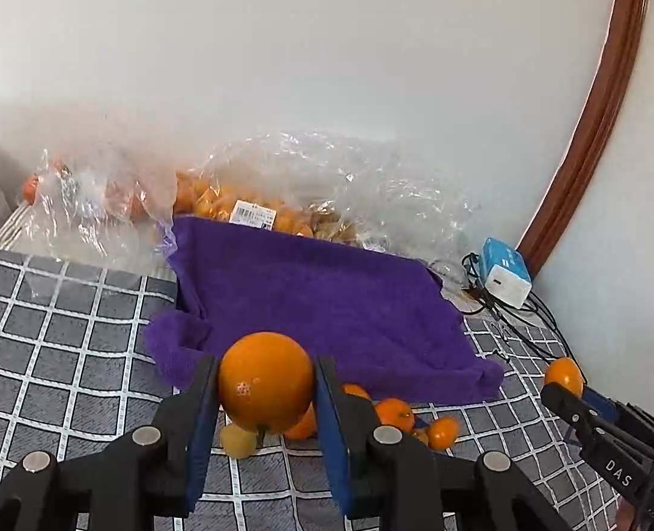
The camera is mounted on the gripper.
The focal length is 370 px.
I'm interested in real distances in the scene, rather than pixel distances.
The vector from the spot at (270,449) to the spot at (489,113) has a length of 633 mm.
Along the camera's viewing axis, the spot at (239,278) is 399 mm out.
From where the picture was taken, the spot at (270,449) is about 254 mm away.
